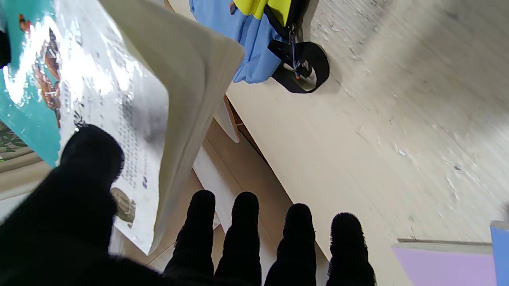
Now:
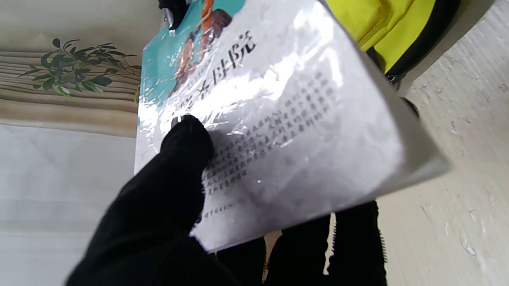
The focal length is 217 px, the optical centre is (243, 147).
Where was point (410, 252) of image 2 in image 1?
[364, 174]
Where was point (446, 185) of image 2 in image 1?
[366, 105]
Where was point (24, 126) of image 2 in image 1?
out of view
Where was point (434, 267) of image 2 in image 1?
[384, 179]
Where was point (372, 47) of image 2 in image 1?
[266, 5]
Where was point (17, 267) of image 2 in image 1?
out of view
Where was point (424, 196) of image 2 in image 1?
[356, 122]
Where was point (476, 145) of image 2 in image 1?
[373, 62]
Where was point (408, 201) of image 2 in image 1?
[346, 131]
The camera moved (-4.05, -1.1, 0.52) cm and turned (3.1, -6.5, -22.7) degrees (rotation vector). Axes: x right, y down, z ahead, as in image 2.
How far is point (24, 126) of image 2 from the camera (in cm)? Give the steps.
Match in image 1: out of view, so can't triangulate
Estimated depth ≈ 54.0 cm
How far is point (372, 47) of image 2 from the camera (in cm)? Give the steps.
Match in image 1: (266, 5)
Lens distortion: small
Corrected for the turn = (266, 5) rotated by (-3.1, 6.5, 22.7) degrees = (341, 41)
Parallax in x = 341 − 372 = -31 px
Pixels from centre = 341 − 243 = 98 px
Depth = (focal length × move right − pixels from centre × move ahead) ÷ parallax = (217 × (-4.05) − 98 × 0.52) ÷ (-31) = (-878.85 − 50.96) ÷ (-31) = -929.81 ÷ (-31) = 30.0 cm
